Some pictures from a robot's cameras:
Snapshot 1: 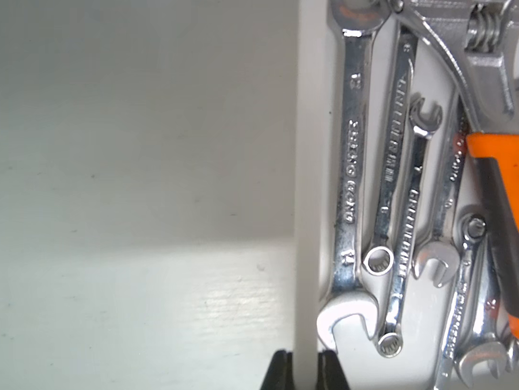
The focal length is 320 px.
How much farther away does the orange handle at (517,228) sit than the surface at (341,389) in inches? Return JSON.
{"estimate_in": 1.9}
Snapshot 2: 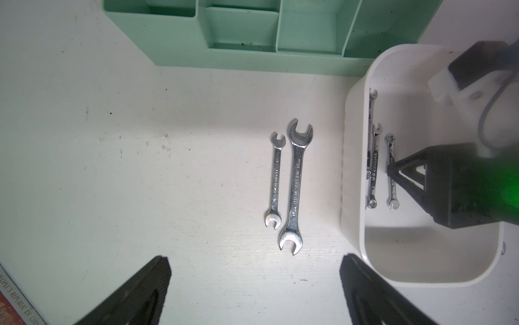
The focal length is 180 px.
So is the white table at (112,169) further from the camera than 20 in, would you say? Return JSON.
{"estimate": false}
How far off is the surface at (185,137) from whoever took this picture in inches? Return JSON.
{"estimate_in": 9.9}
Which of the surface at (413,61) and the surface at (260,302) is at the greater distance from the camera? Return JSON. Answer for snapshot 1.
{"estimate": "surface at (260,302)"}
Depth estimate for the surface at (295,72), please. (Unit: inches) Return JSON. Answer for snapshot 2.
{"estimate_in": 10.0}
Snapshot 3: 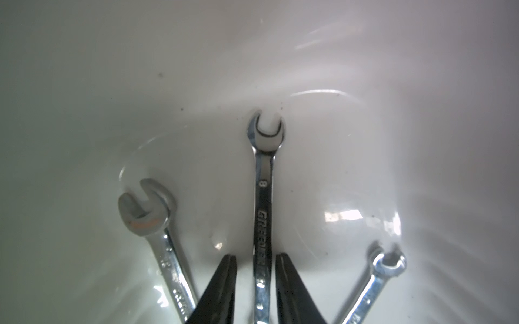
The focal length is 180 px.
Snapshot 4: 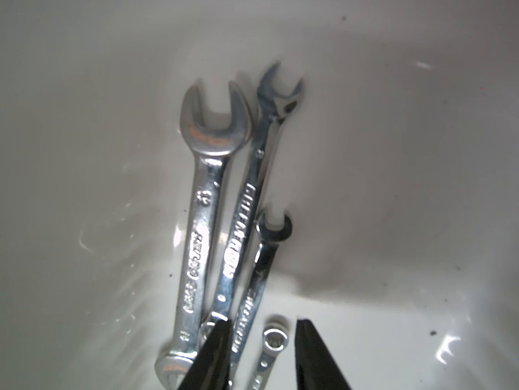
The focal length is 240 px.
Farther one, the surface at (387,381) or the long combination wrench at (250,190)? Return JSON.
{"estimate": "surface at (387,381)"}
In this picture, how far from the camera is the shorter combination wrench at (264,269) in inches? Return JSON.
{"estimate_in": 4.2}
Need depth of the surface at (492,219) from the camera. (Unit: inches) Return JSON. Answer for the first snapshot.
{"estimate_in": 5.0}
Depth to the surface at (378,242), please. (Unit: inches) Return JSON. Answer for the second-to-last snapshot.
{"estimate_in": 3.3}
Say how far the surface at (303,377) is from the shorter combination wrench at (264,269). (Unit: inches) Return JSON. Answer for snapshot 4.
{"estimate_in": 1.5}
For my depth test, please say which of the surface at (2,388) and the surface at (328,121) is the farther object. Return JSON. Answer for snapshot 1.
{"estimate": "surface at (2,388)"}
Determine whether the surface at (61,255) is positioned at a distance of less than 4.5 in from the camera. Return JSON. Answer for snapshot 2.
{"estimate": false}
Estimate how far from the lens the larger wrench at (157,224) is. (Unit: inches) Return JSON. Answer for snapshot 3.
{"estimate_in": 3.4}
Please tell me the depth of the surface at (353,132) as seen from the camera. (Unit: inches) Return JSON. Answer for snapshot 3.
{"estimate_in": 2.9}
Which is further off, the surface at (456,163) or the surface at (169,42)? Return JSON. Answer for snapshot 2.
{"estimate": "surface at (169,42)"}
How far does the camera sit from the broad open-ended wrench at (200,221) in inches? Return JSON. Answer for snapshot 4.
{"estimate_in": 4.0}
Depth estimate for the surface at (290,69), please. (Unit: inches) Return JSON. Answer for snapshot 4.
{"estimate_in": 3.1}
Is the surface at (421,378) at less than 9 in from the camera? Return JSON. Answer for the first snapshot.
{"estimate": true}
